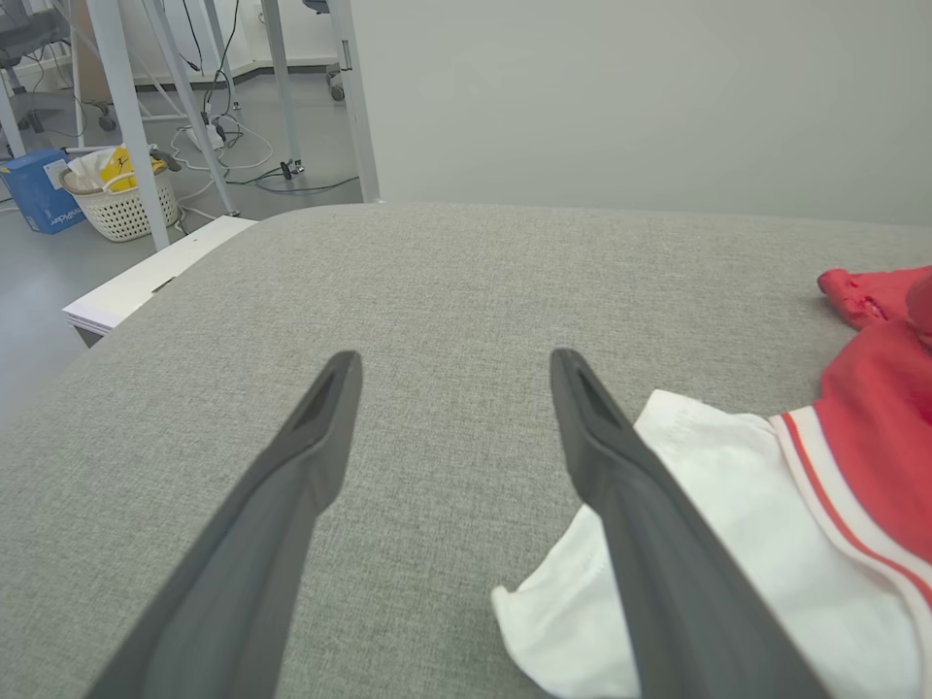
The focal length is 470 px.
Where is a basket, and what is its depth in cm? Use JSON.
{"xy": [112, 210], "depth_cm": 123.8}
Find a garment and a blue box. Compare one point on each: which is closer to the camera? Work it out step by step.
Garment: pixel (923, 443), depth ≈ 16.8 cm
Blue box: pixel (51, 212), depth ≈ 133.4 cm
Depths: 16.8 < 133.4
Closer: garment
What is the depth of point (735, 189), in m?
0.565
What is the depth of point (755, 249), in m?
0.313
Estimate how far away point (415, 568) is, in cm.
16.9
